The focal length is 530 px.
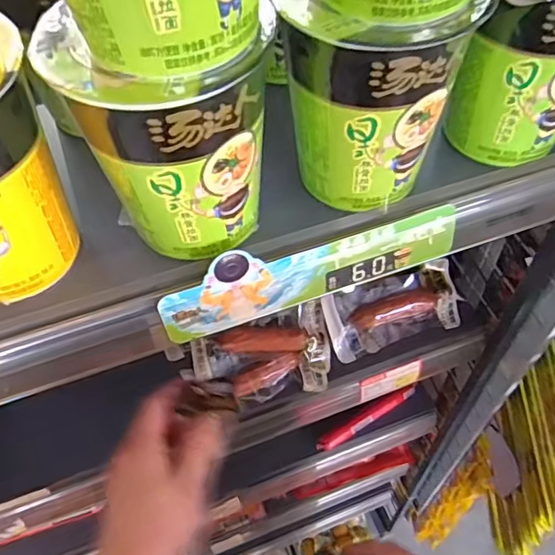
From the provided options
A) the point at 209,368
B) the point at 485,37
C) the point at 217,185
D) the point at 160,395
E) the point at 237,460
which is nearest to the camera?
the point at 217,185

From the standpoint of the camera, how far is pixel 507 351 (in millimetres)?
568

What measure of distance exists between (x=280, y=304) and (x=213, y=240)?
0.212ft

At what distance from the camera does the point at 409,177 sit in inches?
13.02

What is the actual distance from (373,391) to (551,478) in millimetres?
201

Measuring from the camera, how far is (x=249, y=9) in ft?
0.751

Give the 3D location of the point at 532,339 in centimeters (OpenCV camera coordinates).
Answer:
(26.1, 6.6, 52.5)

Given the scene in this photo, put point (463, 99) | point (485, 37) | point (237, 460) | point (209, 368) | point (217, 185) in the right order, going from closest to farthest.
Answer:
point (217, 185), point (485, 37), point (463, 99), point (209, 368), point (237, 460)

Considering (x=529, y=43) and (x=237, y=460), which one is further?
(x=237, y=460)

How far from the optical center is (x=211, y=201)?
0.283 meters

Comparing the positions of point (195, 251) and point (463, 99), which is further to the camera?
point (463, 99)

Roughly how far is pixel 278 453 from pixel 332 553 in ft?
1.693

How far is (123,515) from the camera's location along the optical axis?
0.327 meters

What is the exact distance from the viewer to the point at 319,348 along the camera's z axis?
52.6 centimetres

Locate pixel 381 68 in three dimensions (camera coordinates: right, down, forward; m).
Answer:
(0.048, -0.093, 0.252)

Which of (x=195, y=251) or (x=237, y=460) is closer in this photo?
(x=195, y=251)

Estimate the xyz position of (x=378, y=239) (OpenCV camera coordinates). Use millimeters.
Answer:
(65, -22, 338)

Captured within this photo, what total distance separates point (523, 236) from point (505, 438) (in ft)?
1.001

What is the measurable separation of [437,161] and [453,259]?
0.916 feet

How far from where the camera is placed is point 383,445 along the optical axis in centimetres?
82.5

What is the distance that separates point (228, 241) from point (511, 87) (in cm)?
18.7

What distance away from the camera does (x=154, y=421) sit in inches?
14.30

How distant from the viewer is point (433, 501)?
0.963 m
